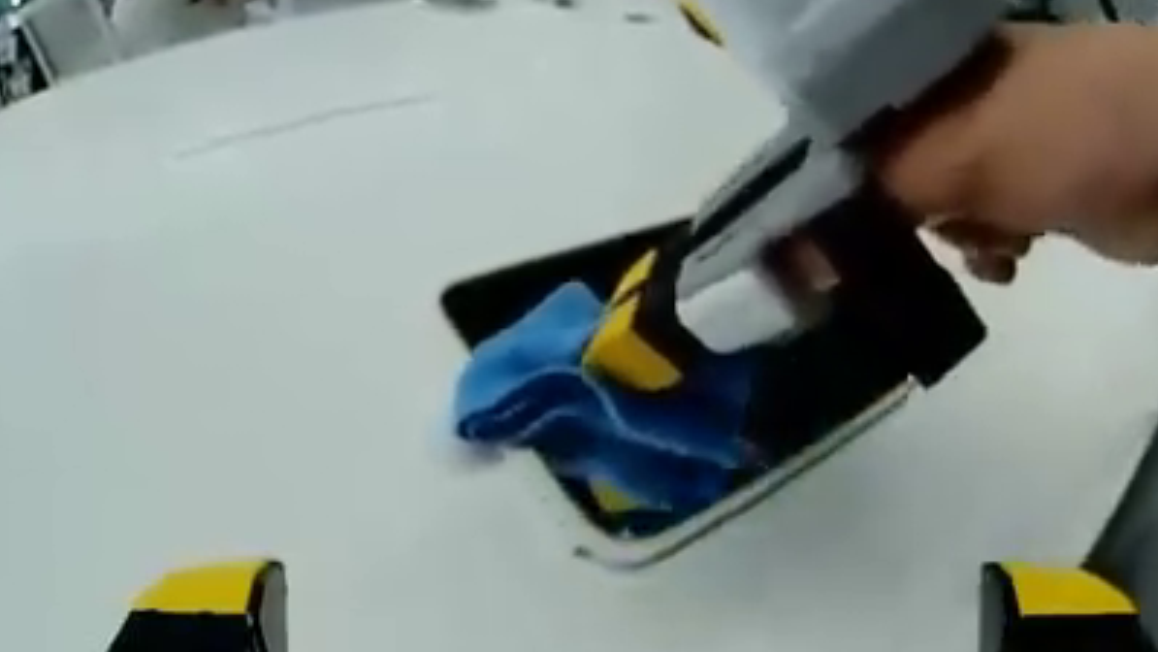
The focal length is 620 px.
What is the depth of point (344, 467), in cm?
20.6
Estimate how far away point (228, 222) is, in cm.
34.0
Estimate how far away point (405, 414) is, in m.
0.230
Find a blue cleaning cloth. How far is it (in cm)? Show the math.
Pixel: (670, 449)
Edges: (481, 345), (745, 446)
Span in pixels = sqrt((745 - 481)^2 + (446 - 345)^2) = 283 px
Physical span ≈ 10.4 cm
Distance = focal length * physical span / span in pixels = 620 * 10.4 / 283 = 22.8 cm
